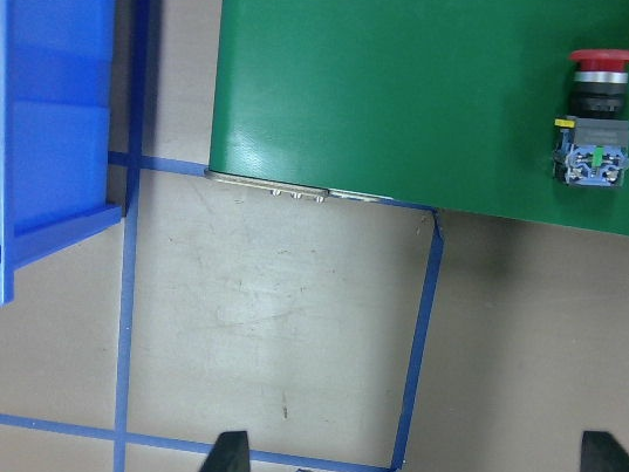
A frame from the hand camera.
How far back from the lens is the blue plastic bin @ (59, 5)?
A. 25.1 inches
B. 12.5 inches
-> B
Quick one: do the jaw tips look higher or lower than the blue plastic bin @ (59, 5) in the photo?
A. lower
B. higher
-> A
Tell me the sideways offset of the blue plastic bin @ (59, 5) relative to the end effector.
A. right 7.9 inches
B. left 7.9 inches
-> B
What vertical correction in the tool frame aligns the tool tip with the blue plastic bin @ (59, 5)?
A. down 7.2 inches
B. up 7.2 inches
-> B
